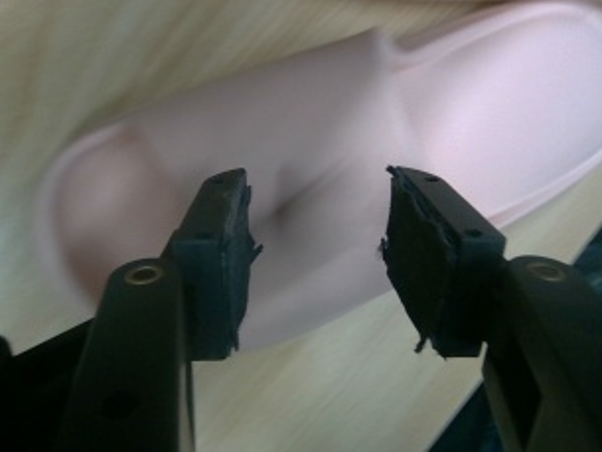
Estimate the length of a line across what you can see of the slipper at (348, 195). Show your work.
Physical size ≈ 11.3 cm
Edge pixels: (300, 53), (382, 292)
Size in pixels = √((382 - 300)² + (292 - 53)²) = 253 px
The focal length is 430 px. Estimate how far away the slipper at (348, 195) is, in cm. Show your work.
Distance from the camera = focal length · physical size / size in pixels = 430 · 11.3 / 253 = 19.2 cm
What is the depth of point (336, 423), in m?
0.20
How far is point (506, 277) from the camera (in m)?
0.08
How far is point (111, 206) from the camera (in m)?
0.18
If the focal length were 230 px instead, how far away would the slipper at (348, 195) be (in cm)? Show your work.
Distance from the camera = focal length · physical size / size in pixels = 230 · 11.3 / 253 = 10.3 cm
